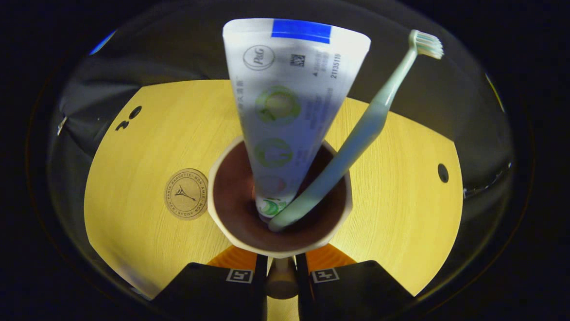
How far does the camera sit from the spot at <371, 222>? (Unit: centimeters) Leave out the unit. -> 19.2
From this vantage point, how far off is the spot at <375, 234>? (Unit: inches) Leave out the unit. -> 7.2
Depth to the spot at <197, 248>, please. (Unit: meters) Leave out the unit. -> 0.167
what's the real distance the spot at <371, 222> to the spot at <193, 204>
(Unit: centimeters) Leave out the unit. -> 26.6
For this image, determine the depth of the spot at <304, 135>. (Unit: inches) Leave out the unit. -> 2.4
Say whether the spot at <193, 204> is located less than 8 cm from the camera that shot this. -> No.
